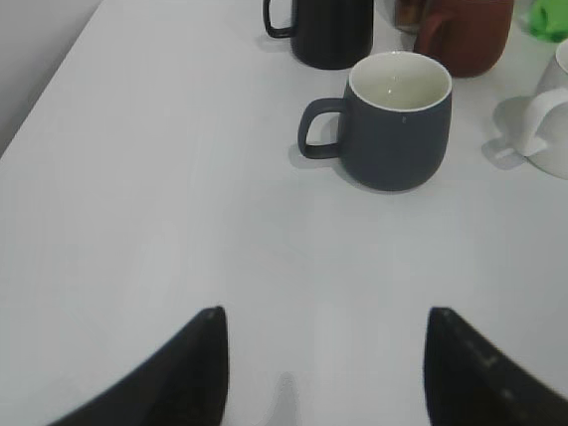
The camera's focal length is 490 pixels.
**Question:** Operator question: how far should I jog the arm left/right and up/down to center on the black cup located at [330, 31]? Roughly is fine.
**Answer:** 11 mm to the right, then 68 mm up

**Question:** How much more must the gripper move forward for its fingers to be level with the black cup located at [330, 31]? Roughly is fine.
**Answer:** 424 mm

